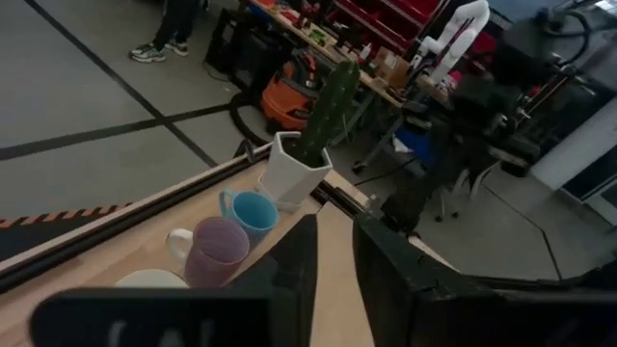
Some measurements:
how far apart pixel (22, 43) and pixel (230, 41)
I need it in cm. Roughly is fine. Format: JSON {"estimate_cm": 148}
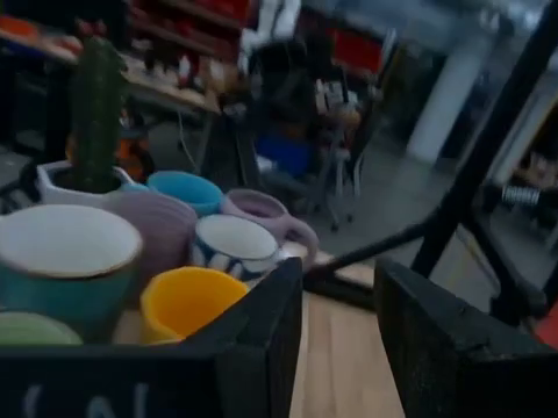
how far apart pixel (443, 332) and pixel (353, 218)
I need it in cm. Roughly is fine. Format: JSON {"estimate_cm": 349}
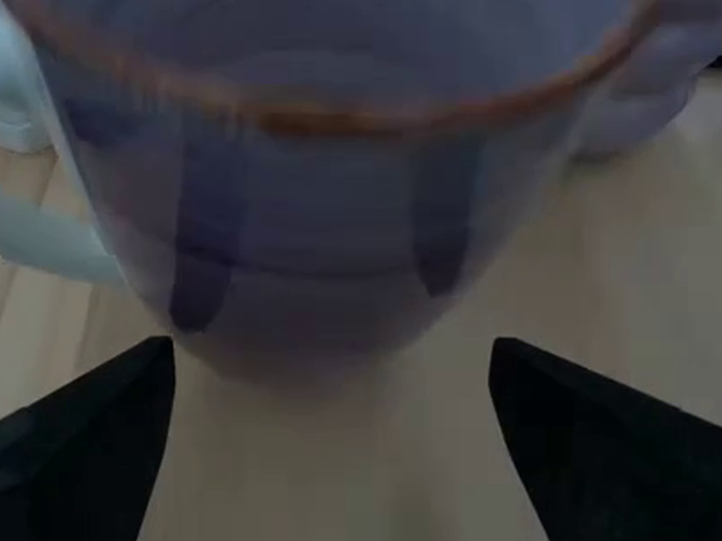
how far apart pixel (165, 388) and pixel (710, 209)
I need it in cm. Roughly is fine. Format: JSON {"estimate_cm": 43}
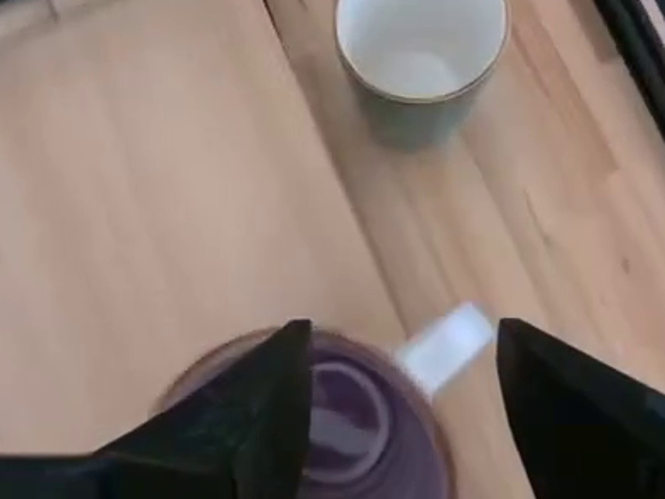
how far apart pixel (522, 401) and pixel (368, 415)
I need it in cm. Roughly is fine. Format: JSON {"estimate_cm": 6}
